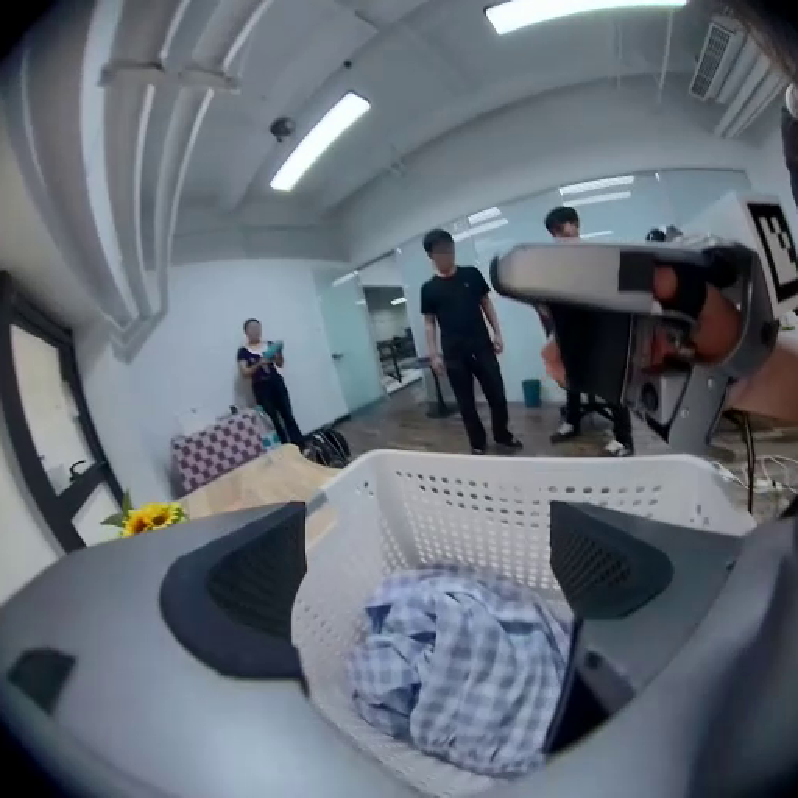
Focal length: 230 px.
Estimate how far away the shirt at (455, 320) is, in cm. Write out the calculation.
True size ≈ 57.8 cm
Edges: (454, 273), (456, 354)
Size in the image = √((456 - 454)² + (354 - 273)²) = 81 px
Depth = focal length × true size / size in the image = 230 × 57.8 / 81 = 164.1 cm
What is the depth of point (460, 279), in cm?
153.4
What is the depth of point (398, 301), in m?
3.754
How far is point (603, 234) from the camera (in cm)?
178.4
